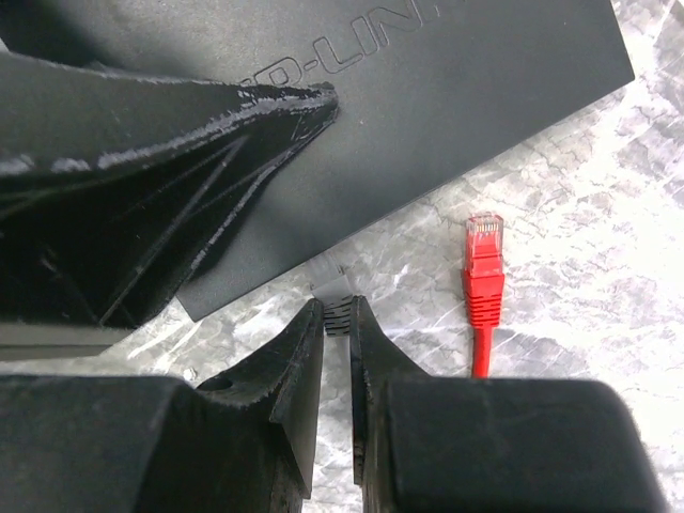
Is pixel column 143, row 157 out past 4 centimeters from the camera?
yes
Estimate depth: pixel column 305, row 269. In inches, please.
Looks like 6.2 inches.
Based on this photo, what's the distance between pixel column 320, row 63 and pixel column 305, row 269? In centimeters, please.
Approximately 7.1 centimeters.
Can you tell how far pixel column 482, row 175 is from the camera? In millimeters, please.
156 millimeters.
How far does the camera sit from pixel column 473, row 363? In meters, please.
The camera is 0.169 meters from pixel column 473, row 363.
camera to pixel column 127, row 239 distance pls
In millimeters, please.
It's 83 millimeters away.
